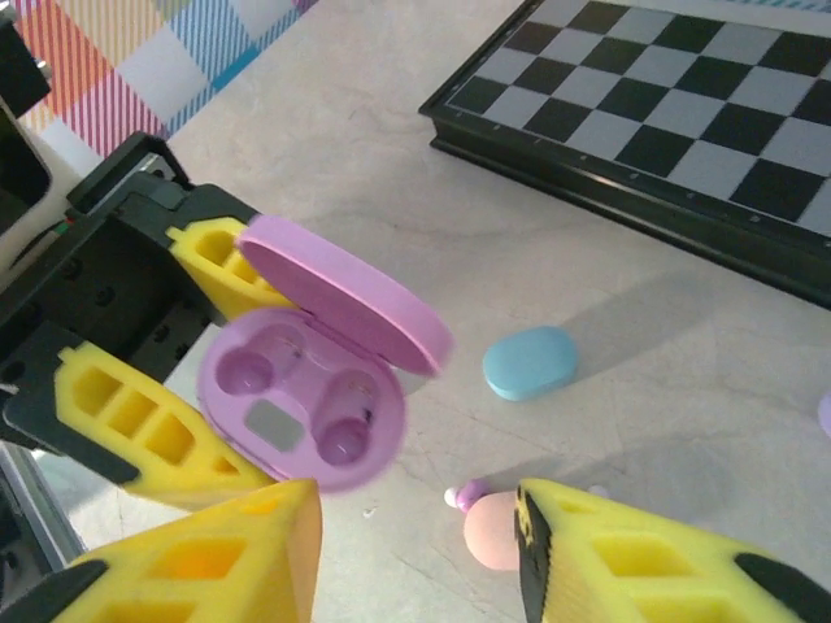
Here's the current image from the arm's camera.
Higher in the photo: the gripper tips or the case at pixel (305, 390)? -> The case at pixel (305, 390).
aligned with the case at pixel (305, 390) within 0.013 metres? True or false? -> False.
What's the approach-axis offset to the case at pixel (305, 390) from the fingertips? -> 4.3 centimetres.
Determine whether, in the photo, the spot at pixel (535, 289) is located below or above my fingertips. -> Above.
